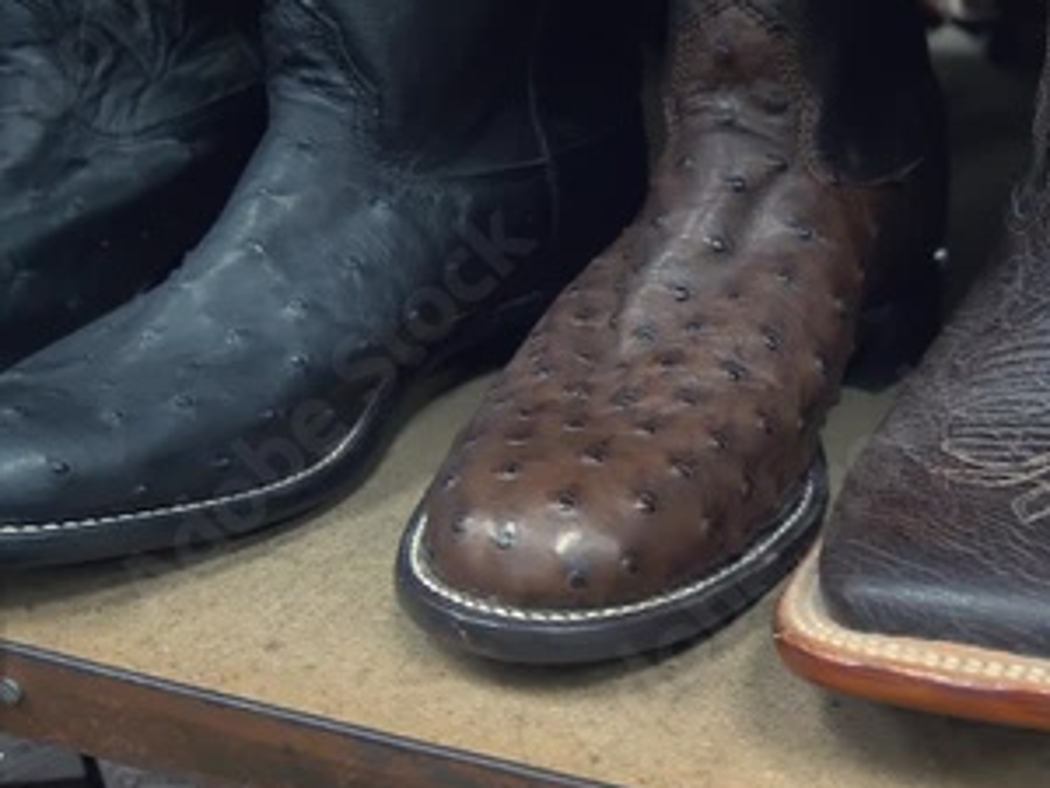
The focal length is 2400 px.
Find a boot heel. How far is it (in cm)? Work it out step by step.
Location: (897, 327)
Edge pixels: (859, 386), (943, 253)
Apparent size = √((943 − 859)² + (386 − 253)²) = 157 px
Actual size ≈ 4.6 cm
Depth = focal length × actual size / apparent size = 2400 × 4.6 / 157 = 70.3 cm
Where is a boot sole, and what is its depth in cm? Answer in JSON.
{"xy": [1016, 674], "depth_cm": 50.7}
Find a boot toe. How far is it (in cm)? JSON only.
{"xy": [999, 572], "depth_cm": 52.4}
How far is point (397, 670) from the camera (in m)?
0.569
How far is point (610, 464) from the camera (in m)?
0.569
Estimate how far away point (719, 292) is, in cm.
62.2
